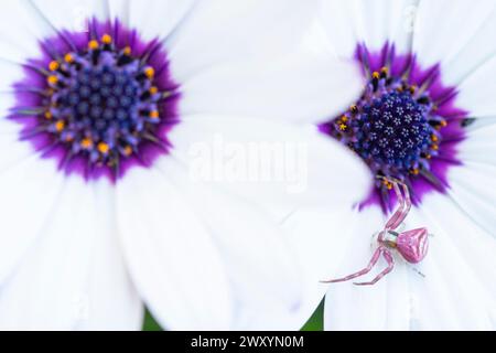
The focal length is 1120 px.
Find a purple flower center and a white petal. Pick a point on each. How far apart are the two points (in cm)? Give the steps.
Purple flower center: at (99, 100), depth ≈ 13.5 cm
White petal: at (269, 161), depth ≈ 13.1 cm
Offset across the image ≈ 2.2 cm
Depth offset = 13.5 - 13.1 = 0.4 cm
Total distance = sqrt(offset across the image^2 + depth offset^2) = sqrt(2.2^2 + 0.4^2) = 2.2 cm
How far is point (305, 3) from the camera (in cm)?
12.6
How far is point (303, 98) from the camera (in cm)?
12.8
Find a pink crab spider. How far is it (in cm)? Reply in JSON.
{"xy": [395, 239], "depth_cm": 14.6}
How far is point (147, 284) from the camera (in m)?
0.130
